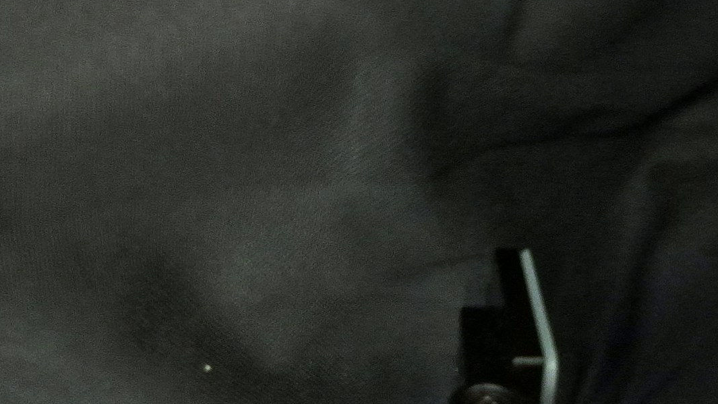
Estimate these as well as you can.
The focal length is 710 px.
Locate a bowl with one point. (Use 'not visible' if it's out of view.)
not visible
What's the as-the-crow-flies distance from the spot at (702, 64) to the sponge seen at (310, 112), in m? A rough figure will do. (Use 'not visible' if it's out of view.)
not visible
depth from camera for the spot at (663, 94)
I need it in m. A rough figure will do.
0.18 m or so.
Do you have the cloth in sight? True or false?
True
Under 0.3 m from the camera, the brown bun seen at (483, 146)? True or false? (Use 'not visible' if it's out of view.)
not visible
